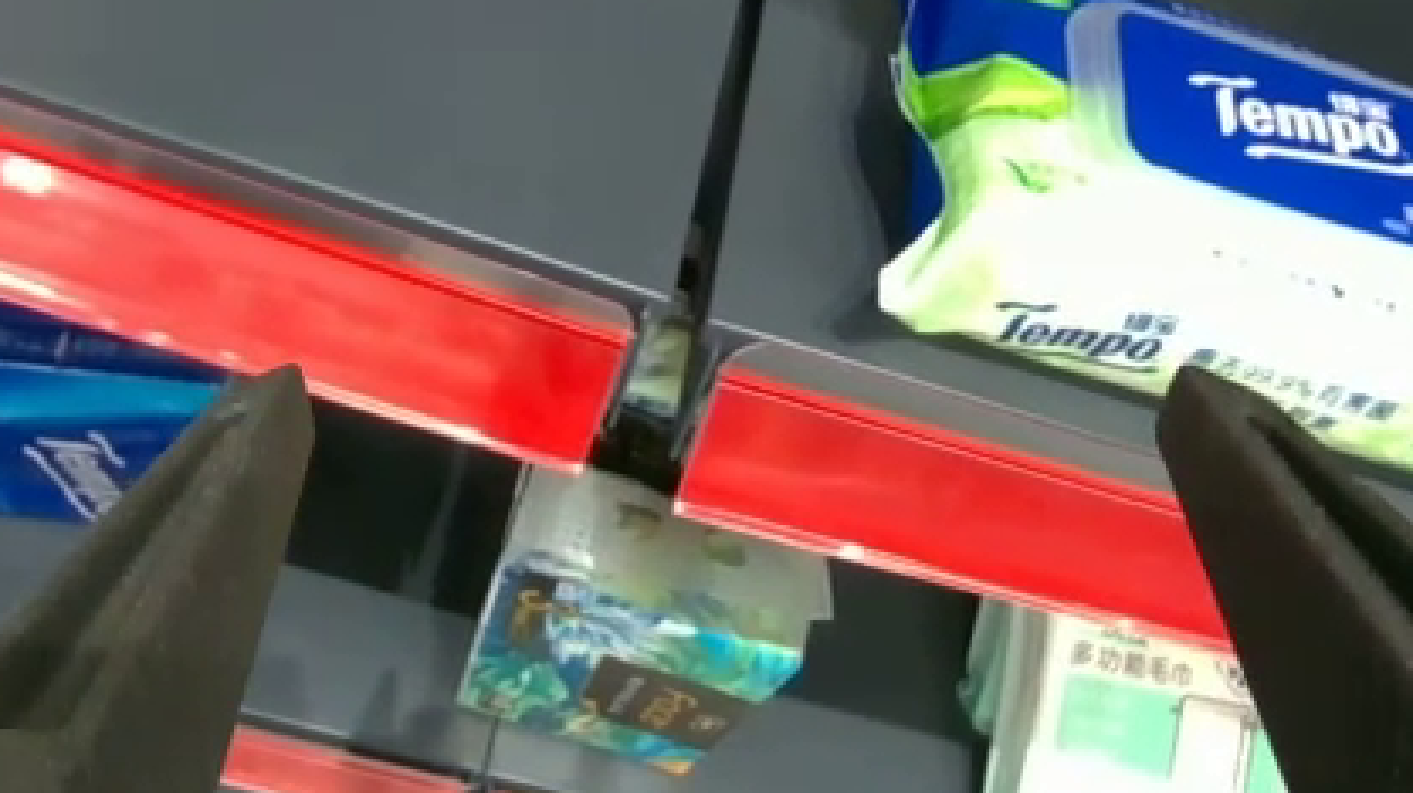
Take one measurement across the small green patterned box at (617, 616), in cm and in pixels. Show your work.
Real size ≈ 13.8 cm
Opposite edges: (496, 579), (793, 671)
Apparent size = sqrt((793 - 496)^2 + (671 - 579)^2) = 311 px
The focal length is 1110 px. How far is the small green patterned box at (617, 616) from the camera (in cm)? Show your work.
Distance from the camera = focal length * real size / apparent size = 1110 * 13.8 / 311 = 49.3 cm
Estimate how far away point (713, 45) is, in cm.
31.3
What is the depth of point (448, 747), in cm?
62.4
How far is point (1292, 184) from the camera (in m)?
0.265
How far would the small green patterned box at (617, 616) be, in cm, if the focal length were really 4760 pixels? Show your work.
Distance from the camera = focal length * real size / apparent size = 4760 * 13.8 / 311 = 211.2 cm
